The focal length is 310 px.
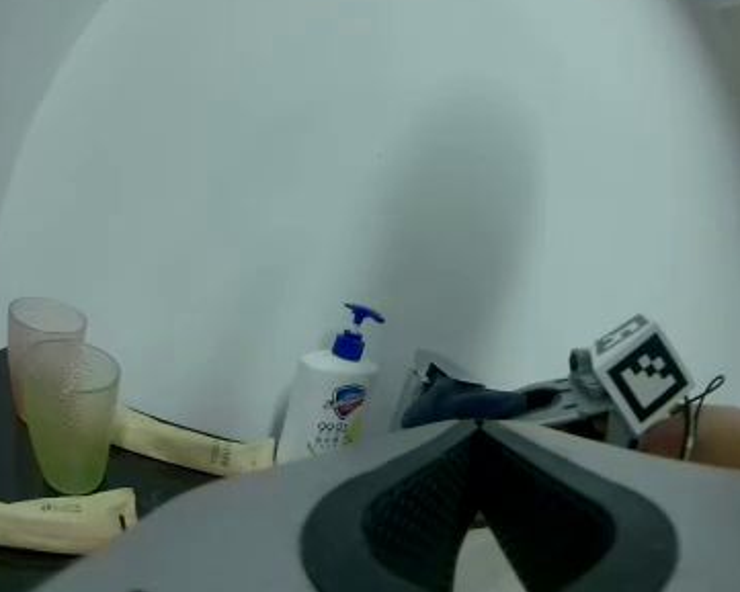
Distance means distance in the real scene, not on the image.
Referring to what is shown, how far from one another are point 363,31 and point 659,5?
979 millimetres

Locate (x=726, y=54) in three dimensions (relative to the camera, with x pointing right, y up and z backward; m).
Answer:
(1.464, 1.078, -0.506)

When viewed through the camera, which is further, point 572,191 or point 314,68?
point 572,191

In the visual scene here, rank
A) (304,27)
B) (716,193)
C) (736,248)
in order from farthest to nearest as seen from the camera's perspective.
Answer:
(736,248) → (716,193) → (304,27)

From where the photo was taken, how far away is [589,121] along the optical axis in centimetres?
41.2

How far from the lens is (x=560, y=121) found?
40.1 cm

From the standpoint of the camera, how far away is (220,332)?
363 millimetres

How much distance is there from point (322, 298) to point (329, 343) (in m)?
0.056

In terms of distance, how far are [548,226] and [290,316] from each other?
397 mm

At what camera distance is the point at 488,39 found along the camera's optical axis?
0.359 m

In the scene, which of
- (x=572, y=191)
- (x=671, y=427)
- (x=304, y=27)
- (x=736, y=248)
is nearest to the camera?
(x=671, y=427)

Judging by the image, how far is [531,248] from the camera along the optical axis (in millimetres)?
424

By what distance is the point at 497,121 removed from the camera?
15.09 inches

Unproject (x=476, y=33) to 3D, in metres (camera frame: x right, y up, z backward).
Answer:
(0.134, 0.400, -0.355)

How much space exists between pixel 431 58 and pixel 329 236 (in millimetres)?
283

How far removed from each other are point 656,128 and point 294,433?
91.6cm

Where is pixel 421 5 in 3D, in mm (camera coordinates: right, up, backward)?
(42, 412, -332)

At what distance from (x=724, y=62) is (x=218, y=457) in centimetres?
194.0

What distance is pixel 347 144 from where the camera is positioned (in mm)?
356

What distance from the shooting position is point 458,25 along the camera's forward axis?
34.8 centimetres

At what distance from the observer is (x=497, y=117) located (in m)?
0.382

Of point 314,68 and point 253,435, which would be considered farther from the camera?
point 253,435
